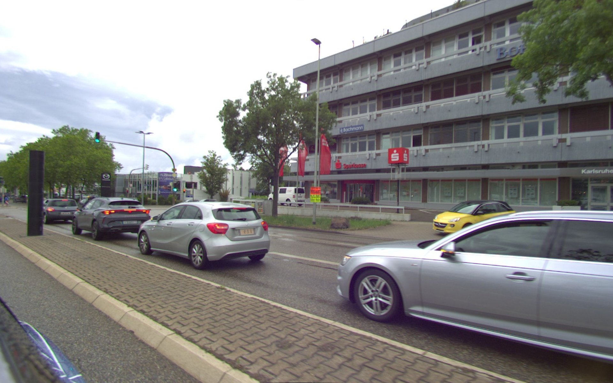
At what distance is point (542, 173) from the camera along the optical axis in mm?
22173

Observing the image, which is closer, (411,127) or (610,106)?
(610,106)

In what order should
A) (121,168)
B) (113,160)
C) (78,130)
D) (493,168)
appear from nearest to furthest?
(493,168), (113,160), (78,130), (121,168)

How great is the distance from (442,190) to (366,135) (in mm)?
9759

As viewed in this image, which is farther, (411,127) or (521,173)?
(411,127)

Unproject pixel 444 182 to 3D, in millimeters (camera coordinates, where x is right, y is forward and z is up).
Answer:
(12992, 28984, 694)

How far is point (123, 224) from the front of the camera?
37.2 feet

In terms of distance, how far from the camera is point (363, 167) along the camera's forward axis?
3270 centimetres

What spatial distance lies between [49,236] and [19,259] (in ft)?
14.5

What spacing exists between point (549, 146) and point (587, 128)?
2549 mm

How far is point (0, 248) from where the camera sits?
9.48m

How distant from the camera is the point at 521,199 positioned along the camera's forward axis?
81.8 feet

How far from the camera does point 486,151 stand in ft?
82.4

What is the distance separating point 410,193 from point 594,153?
13285mm

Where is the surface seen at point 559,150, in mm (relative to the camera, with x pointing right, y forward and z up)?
(17860, 22053, 2675)

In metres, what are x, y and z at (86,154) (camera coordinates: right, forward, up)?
(-40.89, 60.46, 6.58)

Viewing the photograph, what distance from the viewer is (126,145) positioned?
27.5 metres

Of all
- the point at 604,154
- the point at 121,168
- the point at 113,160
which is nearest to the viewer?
the point at 604,154

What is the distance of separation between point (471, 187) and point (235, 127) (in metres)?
20.4

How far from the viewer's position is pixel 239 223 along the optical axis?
6895 mm

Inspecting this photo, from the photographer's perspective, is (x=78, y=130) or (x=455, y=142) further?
(x=78, y=130)

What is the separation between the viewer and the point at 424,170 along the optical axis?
29859mm

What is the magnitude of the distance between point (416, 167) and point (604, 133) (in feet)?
41.0
